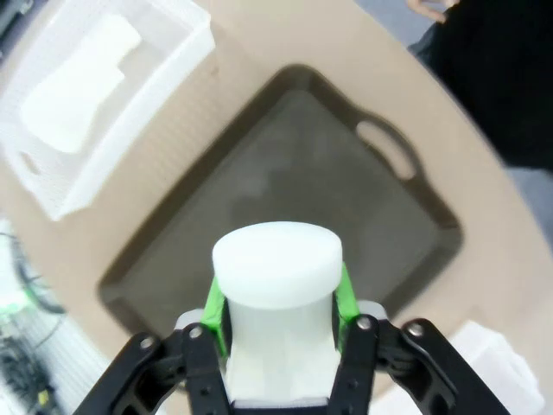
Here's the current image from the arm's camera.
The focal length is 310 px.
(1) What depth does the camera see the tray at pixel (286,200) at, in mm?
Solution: approx. 349 millimeters
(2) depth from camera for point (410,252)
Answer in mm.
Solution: approx. 345 millimeters
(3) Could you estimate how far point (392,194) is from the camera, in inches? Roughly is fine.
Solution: approx. 13 inches
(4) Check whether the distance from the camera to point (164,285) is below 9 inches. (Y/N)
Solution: N
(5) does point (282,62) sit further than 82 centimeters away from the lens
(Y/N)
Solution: N
